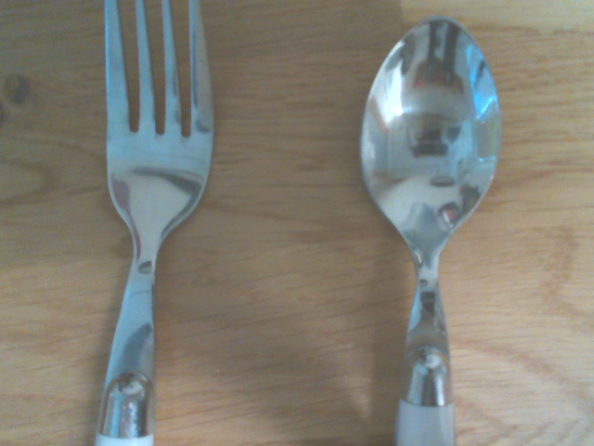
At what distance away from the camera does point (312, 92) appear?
15.1cm

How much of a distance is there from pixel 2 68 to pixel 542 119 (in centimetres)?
14.4

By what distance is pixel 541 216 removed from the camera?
0.151 metres

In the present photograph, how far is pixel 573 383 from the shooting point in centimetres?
15.0

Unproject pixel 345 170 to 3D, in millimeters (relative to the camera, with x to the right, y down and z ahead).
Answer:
(13, -13, 150)

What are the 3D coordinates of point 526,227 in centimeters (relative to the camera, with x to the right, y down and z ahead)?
(6.1, 0.3, 15.1)

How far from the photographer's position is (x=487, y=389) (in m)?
0.149

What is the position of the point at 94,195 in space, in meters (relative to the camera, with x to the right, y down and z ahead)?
(-0.054, -0.006, 0.150)

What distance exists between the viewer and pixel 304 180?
0.493 ft

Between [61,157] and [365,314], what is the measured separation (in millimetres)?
91

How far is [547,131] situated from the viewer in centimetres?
15.1

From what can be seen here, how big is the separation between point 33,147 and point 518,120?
129 mm

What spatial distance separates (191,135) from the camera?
0.148 meters

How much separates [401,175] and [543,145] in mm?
43

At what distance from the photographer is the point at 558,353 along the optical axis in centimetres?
15.0

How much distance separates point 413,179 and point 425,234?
0.046ft

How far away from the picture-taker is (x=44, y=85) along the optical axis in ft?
0.494

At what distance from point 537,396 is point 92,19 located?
0.154 meters
